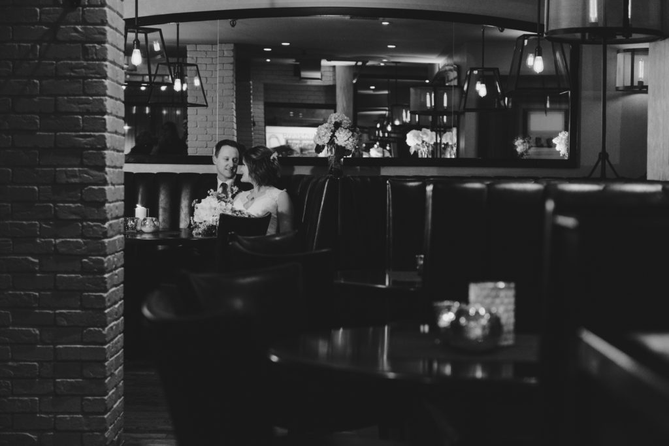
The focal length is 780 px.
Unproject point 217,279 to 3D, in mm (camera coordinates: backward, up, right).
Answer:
(-2215, -161, -332)

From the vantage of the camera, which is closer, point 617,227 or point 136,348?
point 617,227

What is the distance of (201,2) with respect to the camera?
270 inches

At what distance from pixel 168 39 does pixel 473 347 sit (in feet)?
20.7

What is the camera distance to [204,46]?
24.9ft

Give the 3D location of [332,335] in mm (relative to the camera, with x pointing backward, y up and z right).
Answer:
(-2113, -304, -6)

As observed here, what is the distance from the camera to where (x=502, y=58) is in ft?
24.5

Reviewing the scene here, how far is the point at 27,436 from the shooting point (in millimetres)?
3309

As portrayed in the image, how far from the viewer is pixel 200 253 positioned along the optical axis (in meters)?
5.68

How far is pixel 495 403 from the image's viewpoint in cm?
217

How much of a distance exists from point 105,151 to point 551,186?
181 cm

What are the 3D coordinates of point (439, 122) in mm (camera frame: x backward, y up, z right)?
(-7527, 969, 1010)

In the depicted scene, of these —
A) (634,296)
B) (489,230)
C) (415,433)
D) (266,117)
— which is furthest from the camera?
(266,117)

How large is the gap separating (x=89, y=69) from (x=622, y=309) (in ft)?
9.15

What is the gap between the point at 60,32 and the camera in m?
3.25

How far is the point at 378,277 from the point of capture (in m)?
3.54

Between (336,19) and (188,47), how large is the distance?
145 centimetres

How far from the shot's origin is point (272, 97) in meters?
9.90

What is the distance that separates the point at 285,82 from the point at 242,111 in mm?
1581

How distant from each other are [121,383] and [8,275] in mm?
710

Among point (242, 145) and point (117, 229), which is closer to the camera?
point (117, 229)

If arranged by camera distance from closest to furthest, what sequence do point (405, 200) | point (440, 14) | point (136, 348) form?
1. point (405, 200)
2. point (136, 348)
3. point (440, 14)

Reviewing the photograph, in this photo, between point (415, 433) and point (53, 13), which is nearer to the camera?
point (415, 433)
